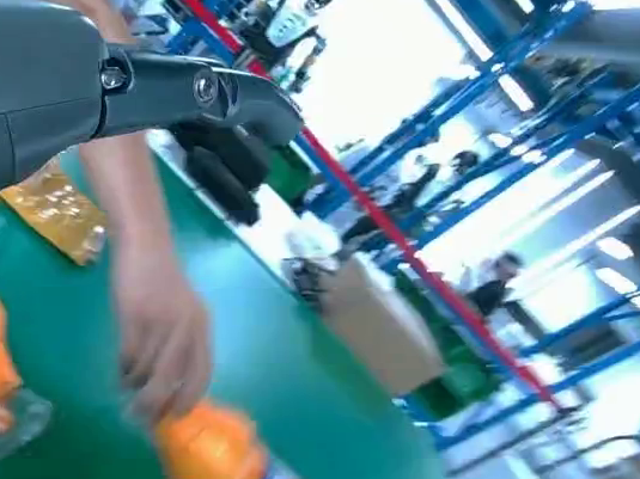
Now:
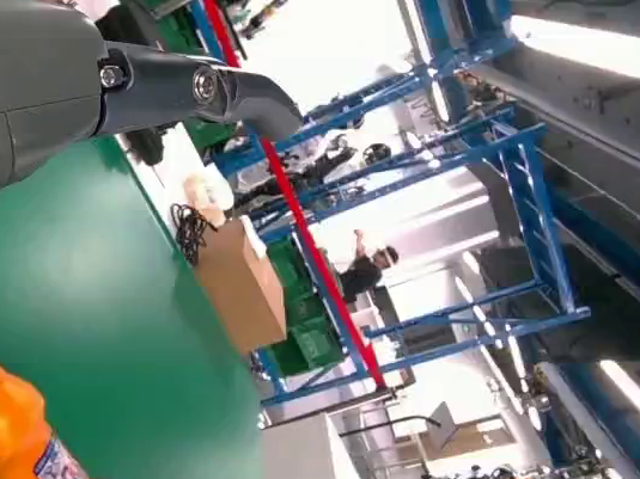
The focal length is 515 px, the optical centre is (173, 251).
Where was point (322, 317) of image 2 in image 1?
[462, 345]
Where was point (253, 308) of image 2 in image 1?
[396, 346]
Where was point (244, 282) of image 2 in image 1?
[378, 320]
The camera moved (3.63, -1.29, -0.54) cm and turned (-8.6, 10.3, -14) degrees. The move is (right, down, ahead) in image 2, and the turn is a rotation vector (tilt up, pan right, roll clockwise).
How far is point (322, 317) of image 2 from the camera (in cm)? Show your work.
In image 1: (462, 345)
Lens distortion: small
Corrected for the turn = (462, 345) rotated by (8.6, -10.3, 14) degrees = (327, 313)
Disparity in x = 327 - 322 = 5 px, too small to triangulate
Depth by eye ≈ 278.8 cm
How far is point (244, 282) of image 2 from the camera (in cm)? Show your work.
In image 1: (378, 320)
Lens distortion: small
Corrected for the turn = (378, 320) rotated by (8.6, -10.3, 14) degrees = (264, 275)
Disparity in x = 264 - 244 = 20 px
Pixels from centre = 264 - 173 = 91 px
Depth = (focal length · move right - pixels from centre · move ahead) / disparity = (515 · 3.63 - 91 · (-0.54)) / 20 = (1869.45 - (-49.14)) / 20 = 1918.59 / 20 = 95.9 cm
